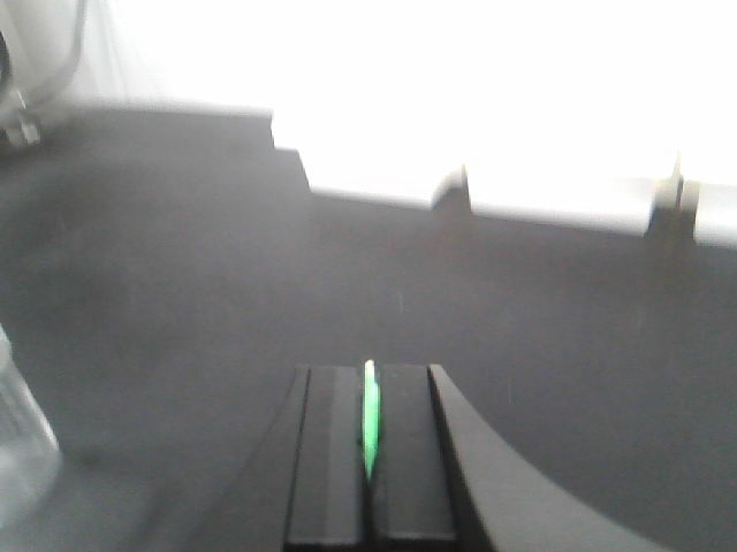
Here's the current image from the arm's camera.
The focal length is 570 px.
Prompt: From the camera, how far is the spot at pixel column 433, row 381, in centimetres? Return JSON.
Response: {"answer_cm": 10.4}

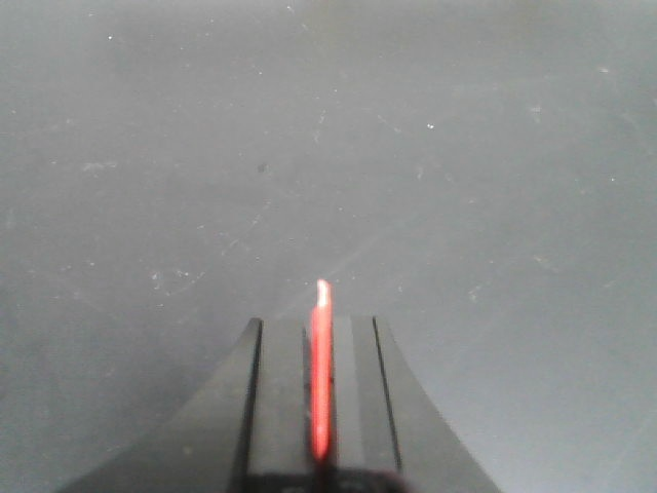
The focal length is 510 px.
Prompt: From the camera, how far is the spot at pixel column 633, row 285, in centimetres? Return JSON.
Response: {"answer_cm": 23.6}

